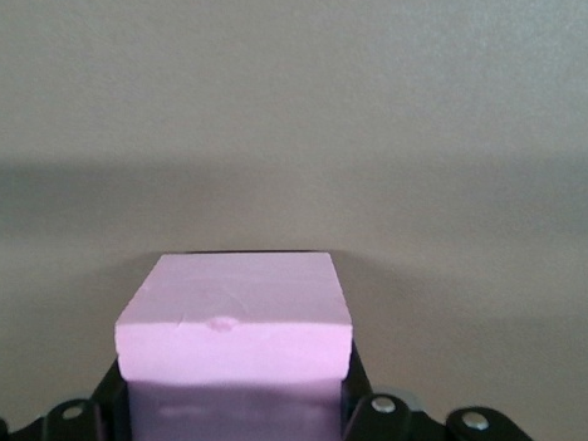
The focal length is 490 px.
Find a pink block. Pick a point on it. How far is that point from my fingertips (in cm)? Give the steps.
Where the fingertips would meet: pixel (241, 356), depth ≈ 16.4 cm
Pink block: pixel (235, 339), depth ≈ 12.1 cm
Ahead = object depth - fingertip depth = 12.1 - 16.4 = -4.3 cm
Right of the fingertips ≈ 0.1 cm
Down from the fingertips ≈ -2.0 cm
Straight-line distance = √(ahead² + right² + down²) = √((-4.3)² + 0.1² + (-2.0)²) = 4.7 cm
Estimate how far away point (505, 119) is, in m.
0.179
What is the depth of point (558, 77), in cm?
17.6
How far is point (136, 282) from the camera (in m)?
0.195
